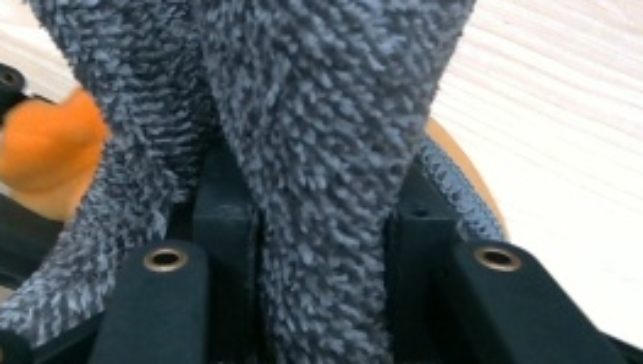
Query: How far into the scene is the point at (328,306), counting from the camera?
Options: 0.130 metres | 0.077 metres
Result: 0.077 metres
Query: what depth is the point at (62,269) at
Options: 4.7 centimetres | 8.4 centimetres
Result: 8.4 centimetres
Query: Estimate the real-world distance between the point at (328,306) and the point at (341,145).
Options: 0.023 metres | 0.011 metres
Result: 0.023 metres
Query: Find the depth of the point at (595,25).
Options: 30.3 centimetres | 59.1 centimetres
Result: 30.3 centimetres
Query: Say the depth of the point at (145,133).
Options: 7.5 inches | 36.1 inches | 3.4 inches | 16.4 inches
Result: 3.4 inches
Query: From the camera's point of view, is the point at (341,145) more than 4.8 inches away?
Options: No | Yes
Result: No
